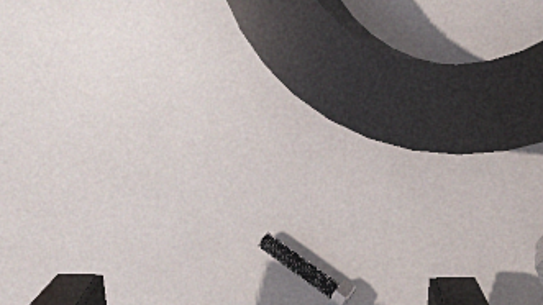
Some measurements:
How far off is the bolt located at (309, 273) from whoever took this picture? 167 millimetres from the camera.
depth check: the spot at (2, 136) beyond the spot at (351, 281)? yes
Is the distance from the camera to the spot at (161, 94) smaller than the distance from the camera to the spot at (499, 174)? no
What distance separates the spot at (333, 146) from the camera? That's 166 millimetres.
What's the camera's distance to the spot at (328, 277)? The depth is 168 millimetres.
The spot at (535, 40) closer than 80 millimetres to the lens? no
